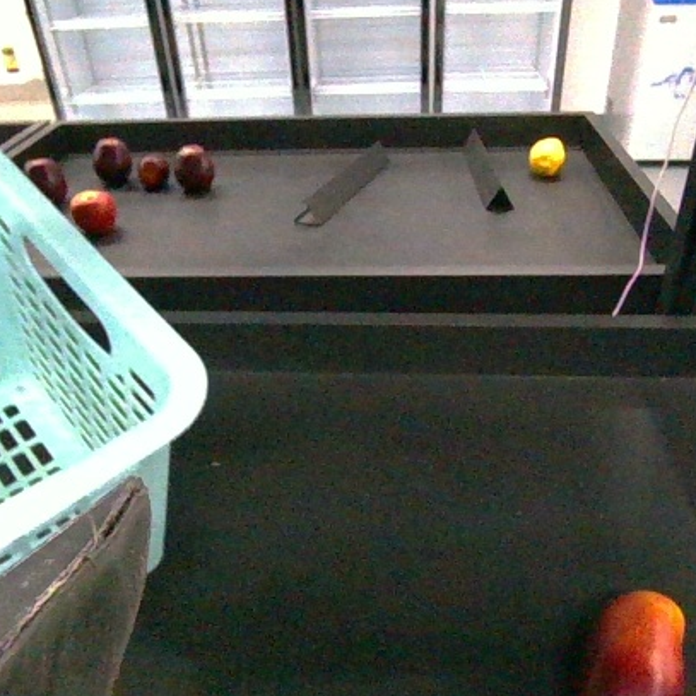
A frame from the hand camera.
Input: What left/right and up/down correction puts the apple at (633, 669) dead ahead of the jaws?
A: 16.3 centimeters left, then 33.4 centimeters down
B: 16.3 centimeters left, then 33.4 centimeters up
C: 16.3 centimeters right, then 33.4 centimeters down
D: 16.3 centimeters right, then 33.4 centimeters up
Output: C
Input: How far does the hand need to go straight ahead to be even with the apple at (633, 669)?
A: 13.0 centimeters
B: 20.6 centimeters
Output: B
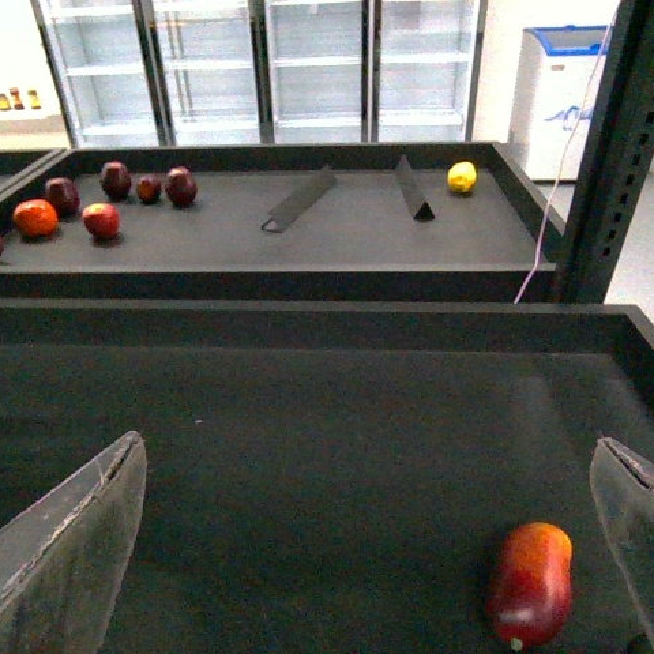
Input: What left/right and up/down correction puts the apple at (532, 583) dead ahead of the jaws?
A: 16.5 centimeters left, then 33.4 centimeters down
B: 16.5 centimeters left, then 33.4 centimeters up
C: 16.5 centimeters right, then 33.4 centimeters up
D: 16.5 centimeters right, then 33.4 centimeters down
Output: D
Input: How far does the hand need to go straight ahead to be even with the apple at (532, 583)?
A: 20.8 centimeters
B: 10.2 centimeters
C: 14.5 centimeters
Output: A
